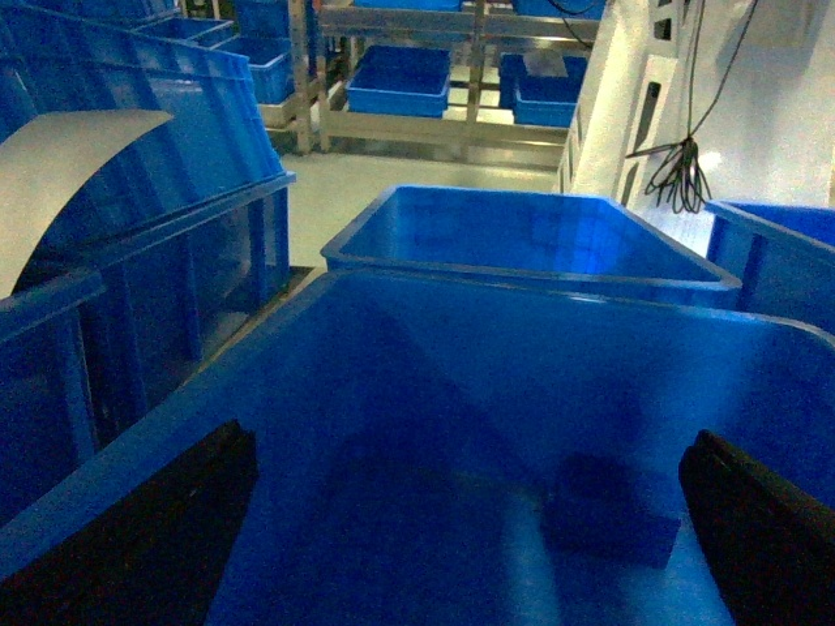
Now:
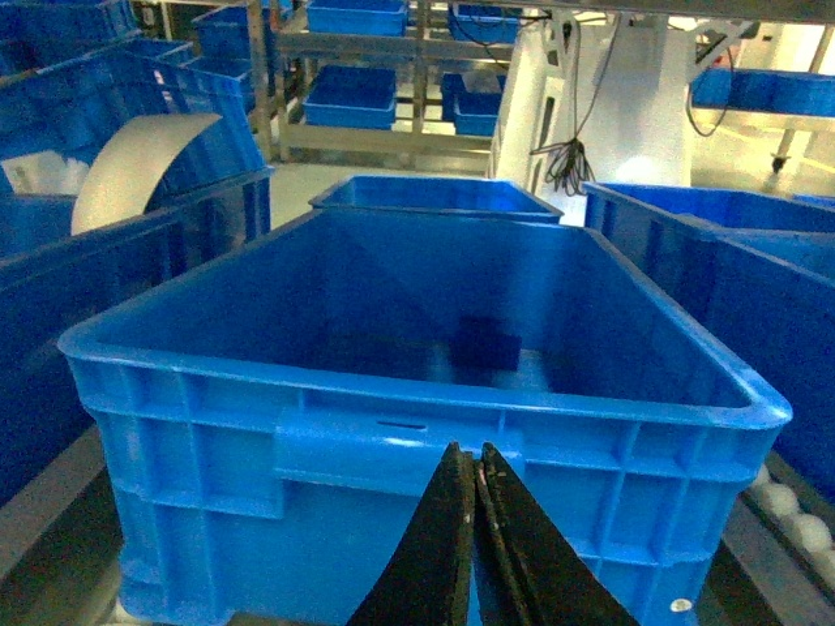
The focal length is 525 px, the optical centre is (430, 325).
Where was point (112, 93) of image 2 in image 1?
[6, 74]
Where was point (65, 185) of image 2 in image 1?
out of view
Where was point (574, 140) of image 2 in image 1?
[688, 140]
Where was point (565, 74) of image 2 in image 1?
[679, 52]
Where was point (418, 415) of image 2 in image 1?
out of view
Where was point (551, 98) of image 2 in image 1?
[655, 83]
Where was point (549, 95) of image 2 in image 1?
[653, 80]
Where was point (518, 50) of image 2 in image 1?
[609, 21]
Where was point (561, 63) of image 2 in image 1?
[675, 36]
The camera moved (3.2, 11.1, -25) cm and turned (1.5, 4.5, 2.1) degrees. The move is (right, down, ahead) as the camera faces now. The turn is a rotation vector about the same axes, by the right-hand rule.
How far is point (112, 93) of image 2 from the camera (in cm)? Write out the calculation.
In image 1: (6, 74)
Lens distortion: small
Without the rotation = (6, 74) rotated by (-1.5, -4.5, -2.1) degrees = (-70, 91)
Disparity in x = -70 − 112 = -182 px
Pixels from centre = -70 − 430 = -500 px
Depth = (focal length × move right − pixels from centre × move ahead) / disparity = (525 × 3.2 − (-500) × (-25)) / (-182) = (1680 − 12500) / (-182) = -10820 / (-182) = 59.5 cm
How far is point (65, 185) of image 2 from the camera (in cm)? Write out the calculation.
In image 1: out of view, so can't triangulate
Estimated depth ≈ 62.9 cm
